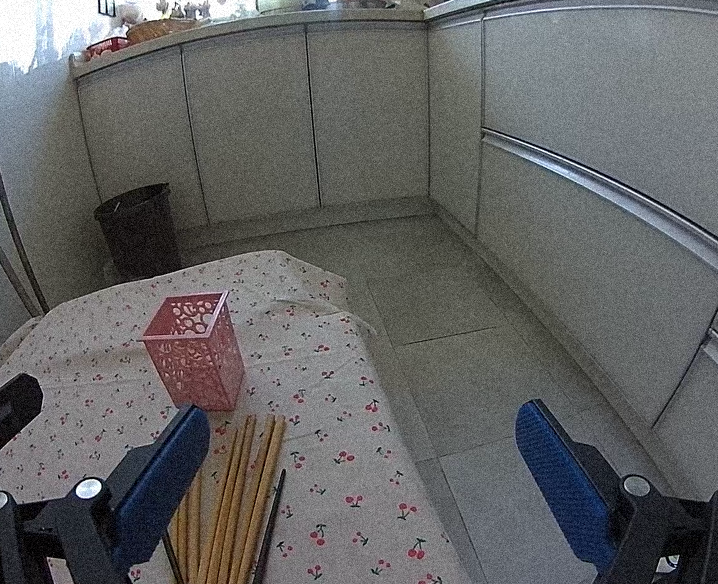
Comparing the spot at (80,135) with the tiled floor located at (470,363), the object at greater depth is the spot at (80,135).
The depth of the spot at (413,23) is 104.1 cm.
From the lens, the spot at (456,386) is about 72.2 cm away.
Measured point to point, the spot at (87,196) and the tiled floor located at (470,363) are 127.9 cm apart.
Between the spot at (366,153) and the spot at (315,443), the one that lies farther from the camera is the spot at (366,153).
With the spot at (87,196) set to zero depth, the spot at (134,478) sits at -96.4 cm.
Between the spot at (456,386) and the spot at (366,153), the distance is 87.6 cm.
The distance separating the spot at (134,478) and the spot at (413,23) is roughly 136.9 cm.
